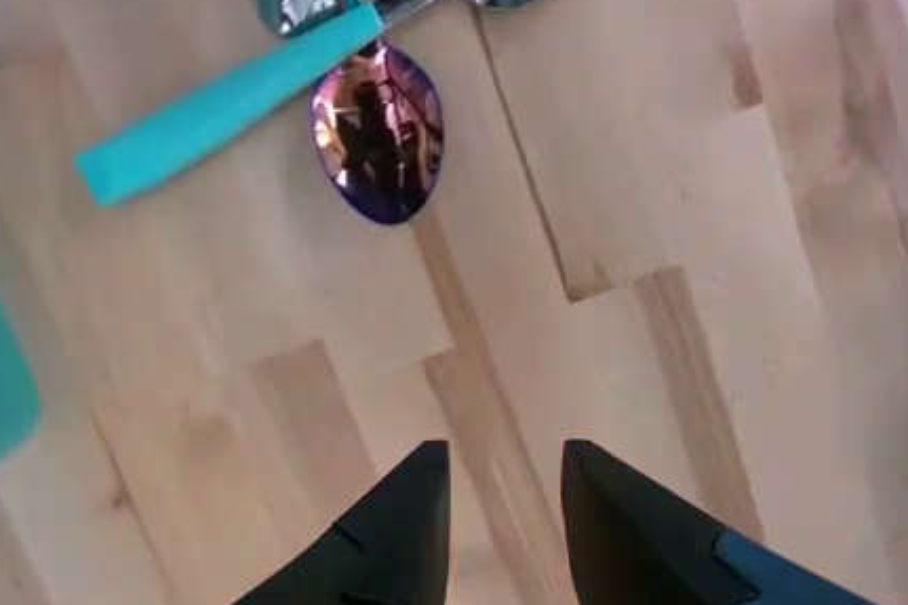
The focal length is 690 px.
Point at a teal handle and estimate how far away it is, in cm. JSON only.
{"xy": [129, 165], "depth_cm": 22.3}
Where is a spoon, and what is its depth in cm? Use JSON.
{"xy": [378, 100], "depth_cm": 21.5}
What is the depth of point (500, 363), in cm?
25.0
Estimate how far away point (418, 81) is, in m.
0.220
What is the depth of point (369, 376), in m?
0.249
